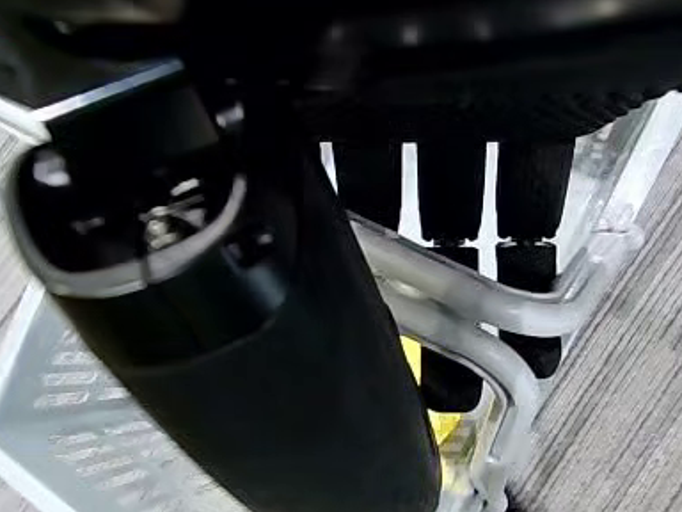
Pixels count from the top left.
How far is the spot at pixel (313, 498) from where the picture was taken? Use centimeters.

7.5 centimeters.

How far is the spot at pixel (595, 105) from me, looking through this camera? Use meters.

0.065 meters.

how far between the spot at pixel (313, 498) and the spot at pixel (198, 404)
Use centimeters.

2.5 centimeters.

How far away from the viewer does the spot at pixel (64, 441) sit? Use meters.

0.332 meters.

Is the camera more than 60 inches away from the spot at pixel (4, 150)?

No.

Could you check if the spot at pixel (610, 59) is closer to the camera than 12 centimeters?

Yes.

